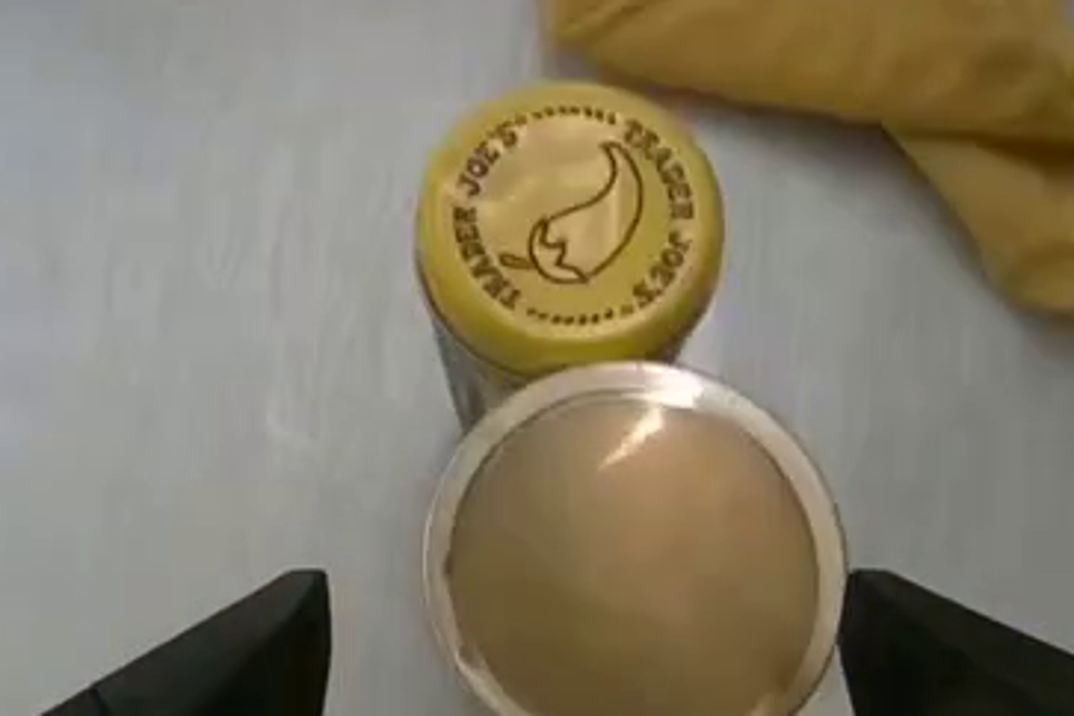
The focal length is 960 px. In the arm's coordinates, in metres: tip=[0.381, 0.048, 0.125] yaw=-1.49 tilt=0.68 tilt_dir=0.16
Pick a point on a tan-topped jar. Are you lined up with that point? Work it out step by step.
Tan-topped jar: pixel (631, 569)
Going straight down, the gripper lands at: (595, 638)
Error right in the picture: about 0.006 m
Error up in the picture: about 0.009 m
Picture right, in the arm's axes = (cos(yaw), sin(yaw)) = (cos(-1.49), sin(-1.49)) = (0.081, -0.997)
Picture up, in the arm's axes = (-sin(yaw), cos(yaw)) = (0.997, 0.081)
Move = error right * picture right + error up * picture up = 0.006 * (0.081, -0.997) + 0.009 * (0.997, 0.081) = (0.009, -0.005) m
New position = tip + move = (0.381, 0.048) + (0.009, -0.005) = (0.390, 0.043) m
Distance to move = sqrt(0.009^2 + (-0.005)^2) = 0.010 m
Lined up (within 0.02 m)? 0.010 < 0.02, so yes
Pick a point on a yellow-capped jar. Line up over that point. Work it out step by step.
Yellow-capped jar: pixel (569, 223)
Going straight down, the gripper lands at: (595, 638)
Error right in the picture: about -0.002 m
Error up in the picture: about 0.062 m
Picture right, in the arm's axes = (cos(yaw), sin(yaw)) = (cos(-1.49), sin(-1.49)) = (0.081, -0.997)
Picture up, in the arm's axes = (-sin(yaw), cos(yaw)) = (0.997, 0.081)
Move = error right * picture right + error up * picture up = -0.002 * (0.081, -0.997) + 0.062 * (0.997, 0.081) = (0.062, 0.007) m
New position = tip + move = (0.381, 0.048) + (0.062, 0.007) = (0.443, 0.055) m
Distance to move = sqrt(0.062^2 + 0.007^2) = 0.062 m
Lined up already (within 0.02 m)? 0.062 >= 0.02, so no
